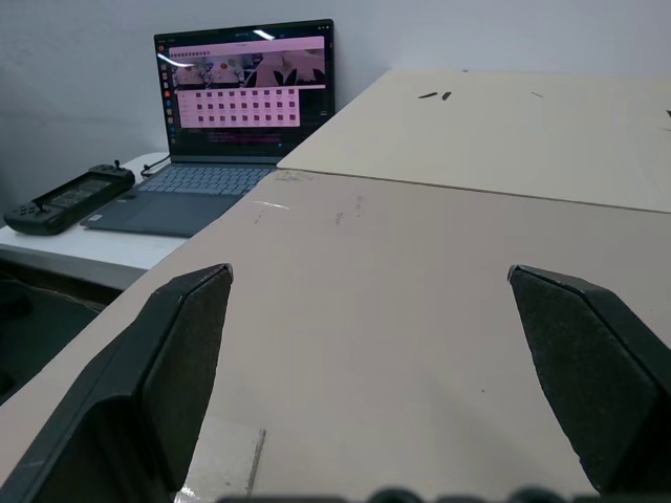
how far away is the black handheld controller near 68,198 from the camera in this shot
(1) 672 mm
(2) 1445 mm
(1)
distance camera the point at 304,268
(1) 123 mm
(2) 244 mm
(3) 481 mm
(2)
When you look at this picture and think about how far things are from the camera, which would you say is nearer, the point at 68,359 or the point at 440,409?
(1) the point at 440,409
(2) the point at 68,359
(1)
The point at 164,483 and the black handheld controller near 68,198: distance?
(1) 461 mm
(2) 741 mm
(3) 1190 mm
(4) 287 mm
(2)
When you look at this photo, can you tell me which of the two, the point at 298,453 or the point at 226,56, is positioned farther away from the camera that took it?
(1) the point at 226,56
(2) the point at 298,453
(1)
